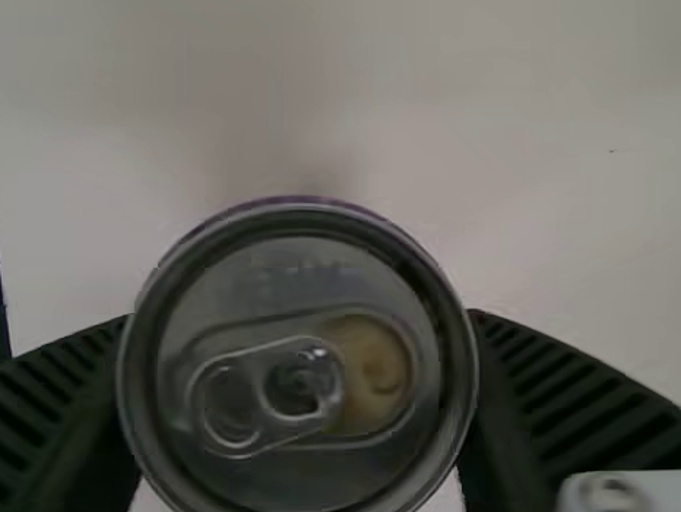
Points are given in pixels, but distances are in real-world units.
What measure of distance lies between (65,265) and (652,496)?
0.733 ft

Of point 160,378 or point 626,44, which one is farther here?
point 626,44

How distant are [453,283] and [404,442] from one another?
0.16 m

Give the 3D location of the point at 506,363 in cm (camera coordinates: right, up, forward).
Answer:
(2.8, -1.8, 9.6)

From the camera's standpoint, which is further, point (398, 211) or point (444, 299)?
point (398, 211)

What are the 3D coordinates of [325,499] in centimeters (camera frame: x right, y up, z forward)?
(-0.2, -3.7, 8.6)

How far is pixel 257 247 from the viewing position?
0.09 meters

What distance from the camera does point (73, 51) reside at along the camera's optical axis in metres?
0.23

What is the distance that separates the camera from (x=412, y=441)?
0.287ft

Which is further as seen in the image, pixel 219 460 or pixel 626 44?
pixel 626 44

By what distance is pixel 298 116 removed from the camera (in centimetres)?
23.4

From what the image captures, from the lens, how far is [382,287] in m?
0.09

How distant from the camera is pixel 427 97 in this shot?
237 millimetres

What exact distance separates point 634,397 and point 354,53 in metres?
0.19

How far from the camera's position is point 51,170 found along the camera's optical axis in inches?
8.98

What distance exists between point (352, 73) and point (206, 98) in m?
0.06

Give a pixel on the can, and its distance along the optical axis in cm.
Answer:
(271,483), 8.6 cm

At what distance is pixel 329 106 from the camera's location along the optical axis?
0.769ft
